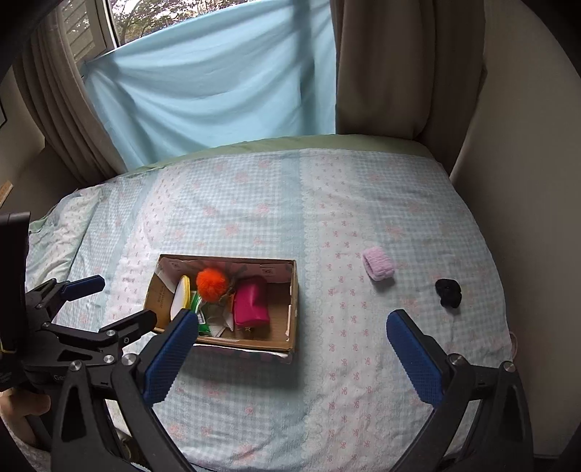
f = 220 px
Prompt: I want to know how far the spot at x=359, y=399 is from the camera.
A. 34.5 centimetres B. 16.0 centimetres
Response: A

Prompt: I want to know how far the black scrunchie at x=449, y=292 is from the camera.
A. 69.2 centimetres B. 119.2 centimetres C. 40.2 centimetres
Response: C

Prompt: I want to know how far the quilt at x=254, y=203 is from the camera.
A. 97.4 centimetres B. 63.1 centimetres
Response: B

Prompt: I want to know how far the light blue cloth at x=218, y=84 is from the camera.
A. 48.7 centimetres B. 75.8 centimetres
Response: B

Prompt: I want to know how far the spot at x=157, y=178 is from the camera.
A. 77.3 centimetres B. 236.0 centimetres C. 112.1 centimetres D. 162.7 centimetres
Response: A

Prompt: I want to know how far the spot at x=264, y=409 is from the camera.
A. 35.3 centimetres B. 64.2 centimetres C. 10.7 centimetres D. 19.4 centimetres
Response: A

